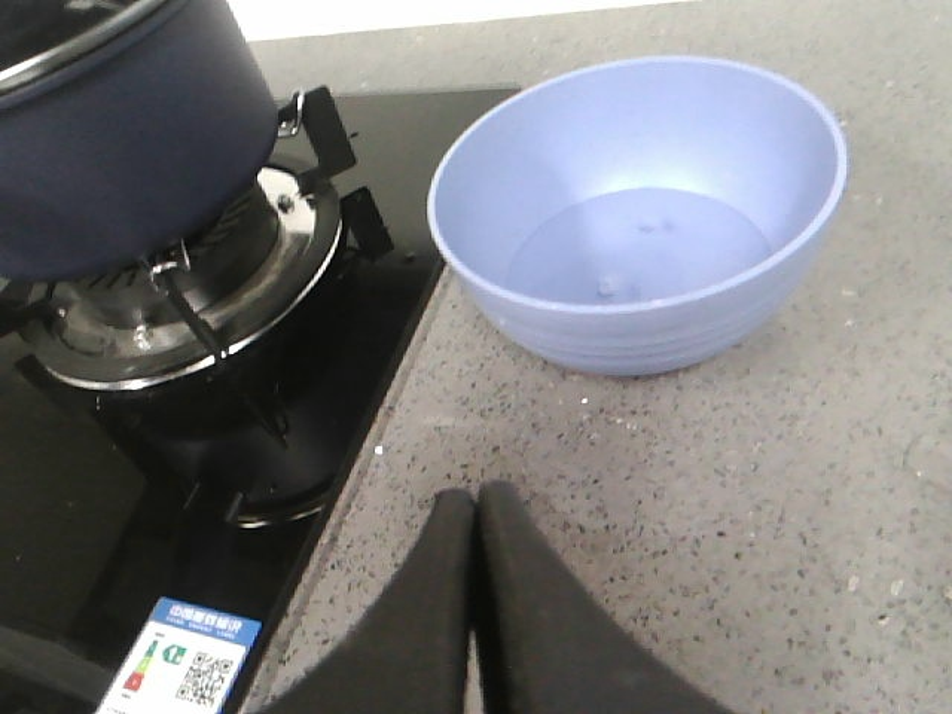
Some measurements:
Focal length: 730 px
To grasp the lid at (48,40), the jaws have to slide left.
Measured sideways from the fingers, the position of the bowl at (632,211) is 7.1 cm to the right.
The approach depth from the fingertips to the bowl at (632,211) is about 23.1 cm.
The camera sees the lid at (48,40) at a depth of 25.8 cm.
In the eye-in-hand camera, the up/down gap between the gripper's aim and the lid at (48,40) is 7.9 cm up.
